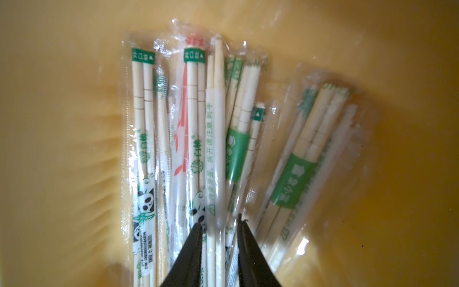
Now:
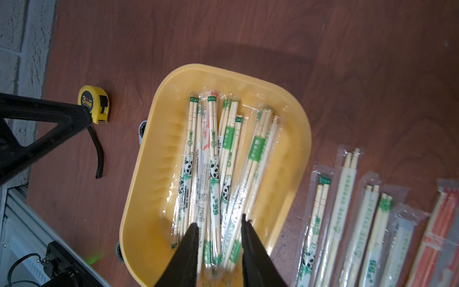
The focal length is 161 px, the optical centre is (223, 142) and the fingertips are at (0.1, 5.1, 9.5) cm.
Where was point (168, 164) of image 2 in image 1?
[106, 191]
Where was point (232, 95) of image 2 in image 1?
[248, 47]
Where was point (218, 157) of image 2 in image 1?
[207, 194]
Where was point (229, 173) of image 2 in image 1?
[230, 223]
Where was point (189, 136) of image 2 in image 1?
[141, 144]
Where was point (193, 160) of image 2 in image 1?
[154, 187]
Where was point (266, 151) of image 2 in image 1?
[315, 188]
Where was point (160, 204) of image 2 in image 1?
[105, 250]
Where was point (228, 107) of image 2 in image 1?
[236, 81]
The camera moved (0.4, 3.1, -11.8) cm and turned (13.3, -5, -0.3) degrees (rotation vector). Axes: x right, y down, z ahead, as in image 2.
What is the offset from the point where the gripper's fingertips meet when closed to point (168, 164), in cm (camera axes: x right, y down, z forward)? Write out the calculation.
In image 1: (106, 191)
Lens distortion: small
Without the rotation = (106, 191) rotated by (-13.3, 5, 0.3) degrees = (116, 231)
Disparity in y = 231 − 164 = 67 px
Pixels from centre = 231 − 142 = 89 px
Depth = (focal length × move down − pixels from centre × move ahead) / disparity = (161 × 3.1 − 89 × (-11.8)) / 67 = (499.1 − (-1050.2)) / 67 = 1549.3 / 67 = 23.1 cm
Right of the camera ≈ -7.9 cm
Down from the camera ≈ 3.0 cm
From the fingertips = (right, down, depth) − fingertips = (-7.9, 3.0, 23.1) − (0.1, 5.1, 9.5) = (-8.0, -2.1, 13.6) cm
Is that point where the fingertips would close? no
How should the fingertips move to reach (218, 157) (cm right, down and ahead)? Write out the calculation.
In image 1: (207, 194)
Lens distortion: small
Without the rotation = (207, 194) rotated by (-13.3, 5, 0.3) degrees = (220, 239)
Disparity in y = 239 − 157 = 82 px
Pixels from centre = 239 − 142 = 97 px
Depth = (focal length × move down − pixels from centre × move ahead) / disparity = (161 × 3.1 − 97 × (-11.8)) / 82 = (499.1 − (-1144.6)) / 82 = 1643.7 / 82 = 20.0 cm
Right of the camera = (x − centre x) × depth / focal length = (218 − 223) × 20.0 / 161 = -0.6 cm
Down from the camera = (y − centre y) × depth / focal length = (157 − 142) × 20.0 / 161 = 1.9 cm
From the fingertips = (right, down, depth) − fingertips = (-0.6, 1.9, 20.0) − (0.1, 5.1, 9.5) = (-0.7, -3.2, 10.5) cm
Is that point where the fingertips would close? no
